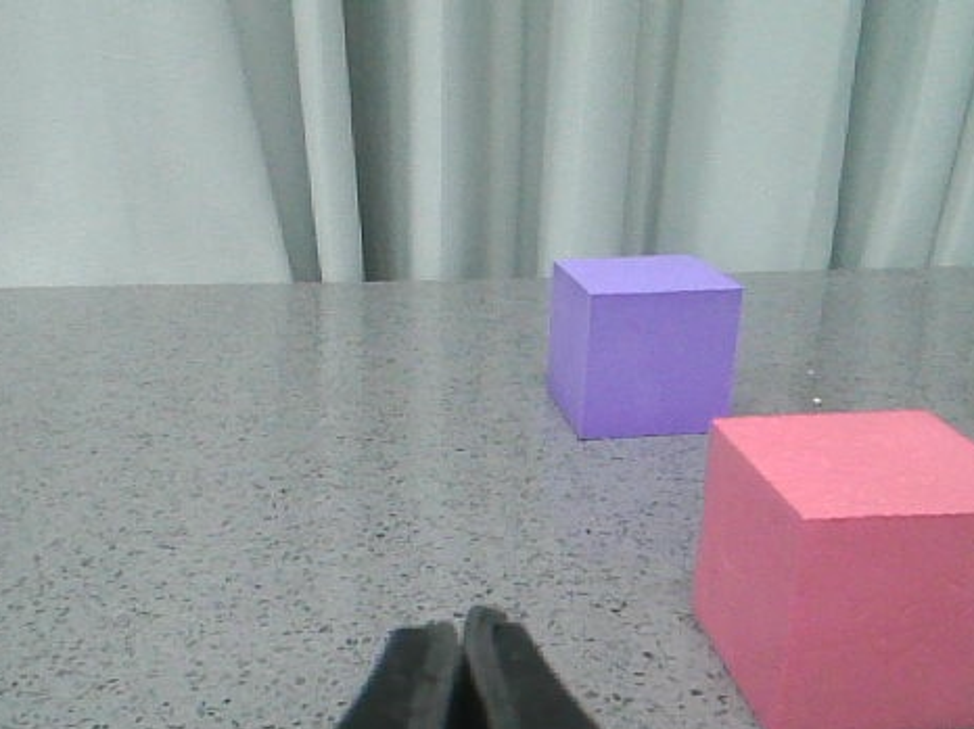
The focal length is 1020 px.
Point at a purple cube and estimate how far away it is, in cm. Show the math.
Pixel: (642, 356)
Edge pixels: (550, 346), (734, 346)
Apparent size = 734 - 550 = 184 px
Actual size ~ 7.8 cm
Distance = focal length * actual size / apparent size = 1020 * 7.8 / 184 = 43.2 cm
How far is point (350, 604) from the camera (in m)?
0.293
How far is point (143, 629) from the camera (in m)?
0.281
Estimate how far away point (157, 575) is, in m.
0.309
